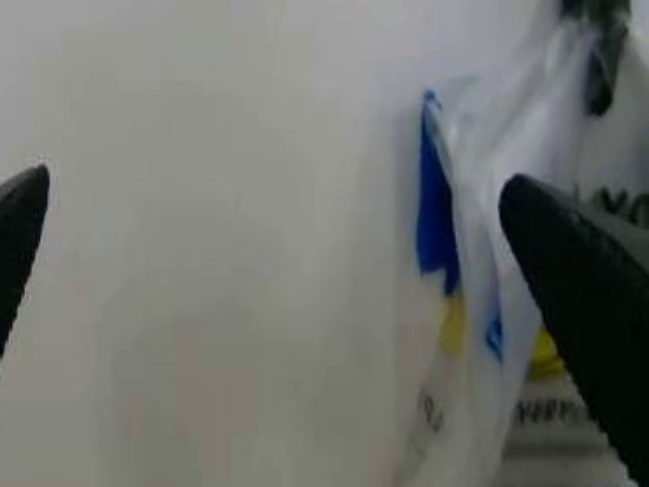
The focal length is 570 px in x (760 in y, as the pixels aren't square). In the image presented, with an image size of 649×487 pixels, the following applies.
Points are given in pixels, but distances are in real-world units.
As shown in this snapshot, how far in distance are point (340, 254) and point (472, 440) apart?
0.145 metres

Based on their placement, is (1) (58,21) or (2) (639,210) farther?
(2) (639,210)

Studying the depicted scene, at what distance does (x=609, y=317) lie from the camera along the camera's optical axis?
0.335 ft

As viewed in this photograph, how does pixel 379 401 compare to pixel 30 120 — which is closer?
pixel 30 120

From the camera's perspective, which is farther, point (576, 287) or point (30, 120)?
point (30, 120)

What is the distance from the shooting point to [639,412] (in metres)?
0.098

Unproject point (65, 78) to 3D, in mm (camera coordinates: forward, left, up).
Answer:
(412, 200, 96)

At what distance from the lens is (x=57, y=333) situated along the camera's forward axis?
17.91 inches

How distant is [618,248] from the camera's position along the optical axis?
10.2 cm

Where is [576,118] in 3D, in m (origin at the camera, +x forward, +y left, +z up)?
(0.457, -0.183, 0.071)

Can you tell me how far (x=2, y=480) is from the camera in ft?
1.554

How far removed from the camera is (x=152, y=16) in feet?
1.369

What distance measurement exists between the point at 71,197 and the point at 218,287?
0.134 meters

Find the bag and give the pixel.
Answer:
[459,289]

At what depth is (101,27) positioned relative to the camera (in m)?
0.410

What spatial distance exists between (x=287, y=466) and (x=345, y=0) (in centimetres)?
31.0

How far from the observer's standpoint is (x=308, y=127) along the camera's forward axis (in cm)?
46.5

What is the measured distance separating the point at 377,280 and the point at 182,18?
0.763 ft
